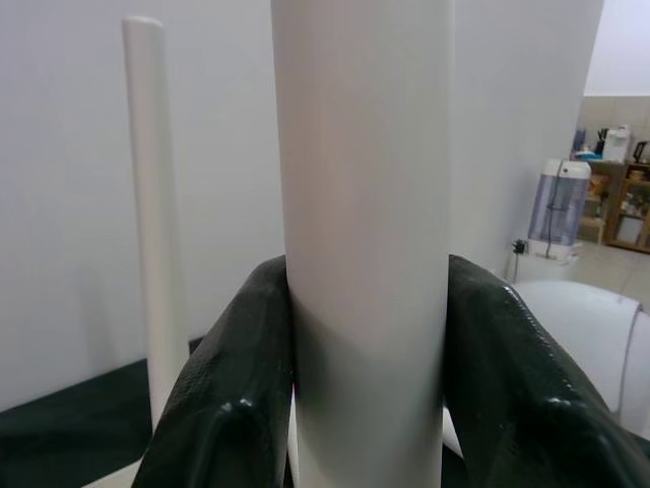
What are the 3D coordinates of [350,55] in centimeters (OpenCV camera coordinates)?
(0.3, -3.0, 6.5)

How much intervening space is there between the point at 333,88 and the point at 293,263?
0.03 metres

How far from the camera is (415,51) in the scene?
0.07 metres

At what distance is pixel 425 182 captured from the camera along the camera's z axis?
6.9 cm

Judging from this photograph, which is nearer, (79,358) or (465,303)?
(465,303)

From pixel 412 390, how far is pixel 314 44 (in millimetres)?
62

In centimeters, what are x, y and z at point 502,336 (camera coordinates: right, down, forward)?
(2.6, 1.4, 6.2)

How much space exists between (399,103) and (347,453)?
0.209ft

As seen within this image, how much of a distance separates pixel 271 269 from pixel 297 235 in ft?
0.04

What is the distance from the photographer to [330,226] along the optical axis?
0.227 ft

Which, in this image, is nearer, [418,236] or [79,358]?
[418,236]

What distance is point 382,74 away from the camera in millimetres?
65

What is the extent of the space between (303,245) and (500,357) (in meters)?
0.04

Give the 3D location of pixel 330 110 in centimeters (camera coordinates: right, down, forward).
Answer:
(0.0, -2.2, 6.7)

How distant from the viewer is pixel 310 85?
0.221 ft

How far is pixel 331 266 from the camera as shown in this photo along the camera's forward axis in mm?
70

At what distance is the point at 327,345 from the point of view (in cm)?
7.3

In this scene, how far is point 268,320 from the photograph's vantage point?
6.8 cm

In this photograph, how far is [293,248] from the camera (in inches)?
2.96

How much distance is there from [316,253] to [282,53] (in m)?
0.04
